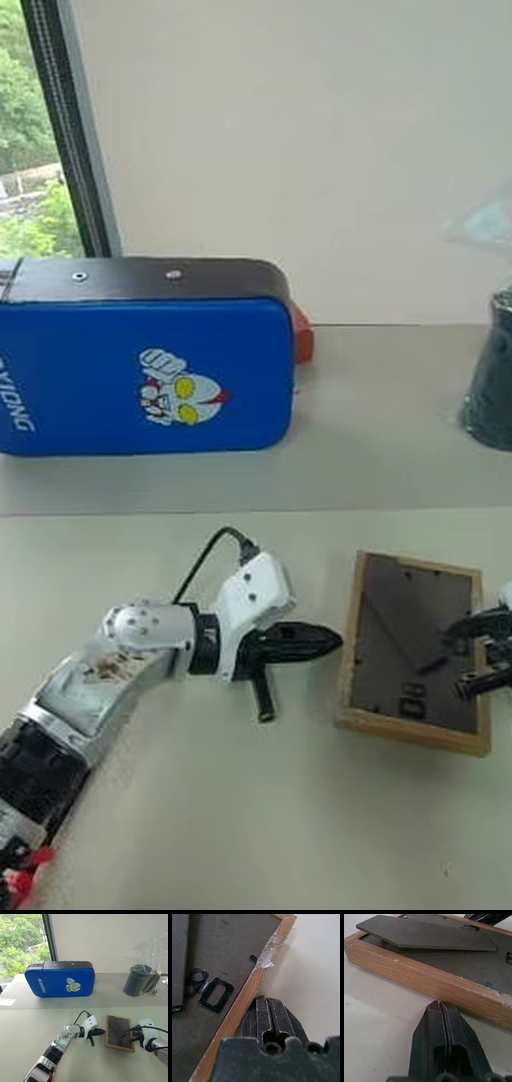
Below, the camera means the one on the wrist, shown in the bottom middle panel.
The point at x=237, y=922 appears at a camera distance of 11.0 cm.
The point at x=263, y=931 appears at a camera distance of 11.0 cm.
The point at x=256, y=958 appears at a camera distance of 10.2 cm.
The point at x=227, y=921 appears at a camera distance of 10.9 cm.
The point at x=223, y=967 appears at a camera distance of 9.7 cm.
